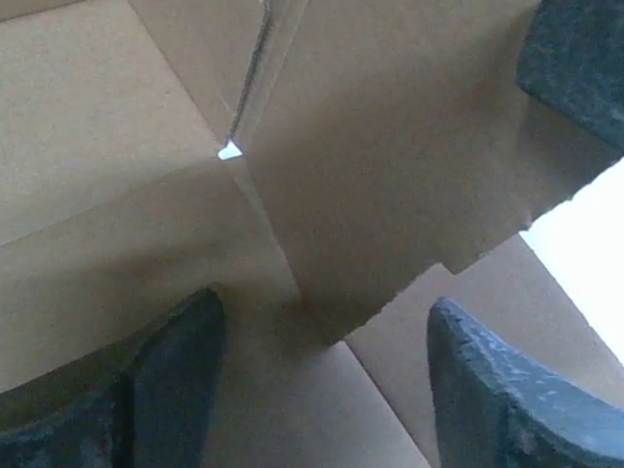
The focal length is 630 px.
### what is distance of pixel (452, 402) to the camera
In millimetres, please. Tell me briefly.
The z-distance from the camera to pixel (452, 402) is 108 millimetres.

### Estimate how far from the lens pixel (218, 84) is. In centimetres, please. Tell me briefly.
The range from the camera to pixel (218, 84) is 16 centimetres.

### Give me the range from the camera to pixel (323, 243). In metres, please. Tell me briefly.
The z-distance from the camera to pixel (323, 243) is 0.14 metres.

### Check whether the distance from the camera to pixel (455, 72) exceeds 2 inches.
yes

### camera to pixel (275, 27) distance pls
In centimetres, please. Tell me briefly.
Pixel (275, 27) lies at roughly 13 centimetres from the camera.

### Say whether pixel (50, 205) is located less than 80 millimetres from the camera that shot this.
no

